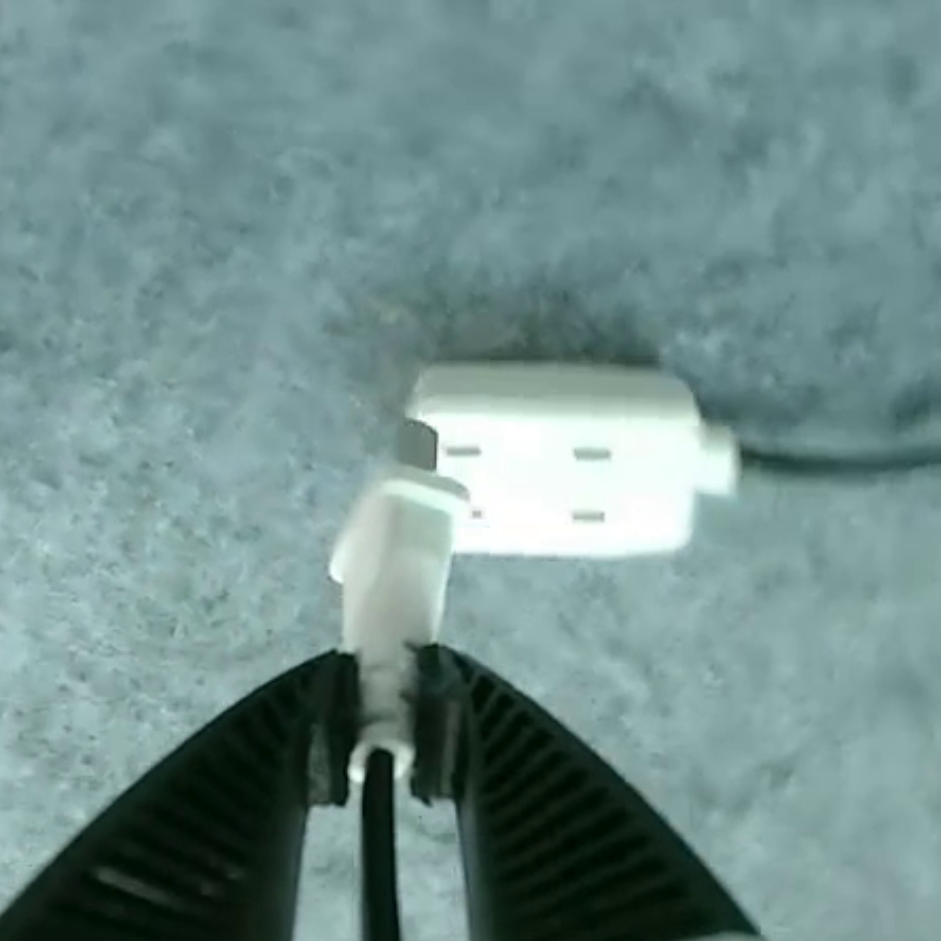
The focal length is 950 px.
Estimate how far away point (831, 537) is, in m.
0.186
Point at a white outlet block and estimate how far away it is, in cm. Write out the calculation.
Pixel: (560, 456)
Edges: (569, 555), (575, 364)
Apparent size = sqrt((575 - 569)^2 + (555 - 364)^2) = 191 px
Physical size ≈ 3.4 cm
Depth = focal length * physical size / apparent size = 950 * 3.4 / 191 = 16.9 cm
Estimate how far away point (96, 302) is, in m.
0.173
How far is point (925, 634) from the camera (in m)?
0.194
